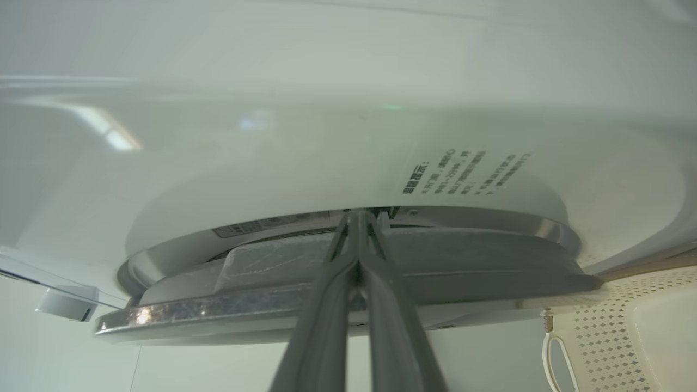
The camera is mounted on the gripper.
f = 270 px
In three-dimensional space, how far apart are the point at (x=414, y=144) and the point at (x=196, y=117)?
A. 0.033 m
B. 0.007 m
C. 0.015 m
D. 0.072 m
D

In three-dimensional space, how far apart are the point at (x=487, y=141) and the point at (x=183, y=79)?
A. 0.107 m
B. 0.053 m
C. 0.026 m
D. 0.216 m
A

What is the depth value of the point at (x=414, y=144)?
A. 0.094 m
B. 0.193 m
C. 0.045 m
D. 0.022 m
A

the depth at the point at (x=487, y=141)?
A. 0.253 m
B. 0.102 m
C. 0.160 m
B

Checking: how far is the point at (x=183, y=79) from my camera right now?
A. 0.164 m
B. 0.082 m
B

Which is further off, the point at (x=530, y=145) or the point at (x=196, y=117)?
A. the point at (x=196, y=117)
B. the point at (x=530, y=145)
B

